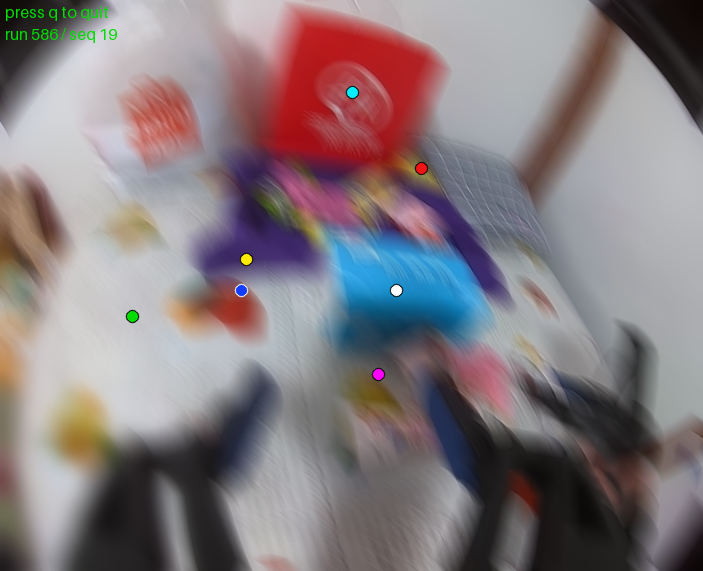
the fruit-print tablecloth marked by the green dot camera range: 19.0 cm
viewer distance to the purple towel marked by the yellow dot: 24.3 cm
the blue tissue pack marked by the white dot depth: 21.4 cm
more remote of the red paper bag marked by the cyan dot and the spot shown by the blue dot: the red paper bag marked by the cyan dot
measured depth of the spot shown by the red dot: 45.7 cm
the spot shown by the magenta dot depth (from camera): 23.0 cm
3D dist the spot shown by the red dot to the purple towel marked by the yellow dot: 38.7 cm
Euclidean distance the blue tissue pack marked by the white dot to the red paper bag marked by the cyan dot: 30.2 cm
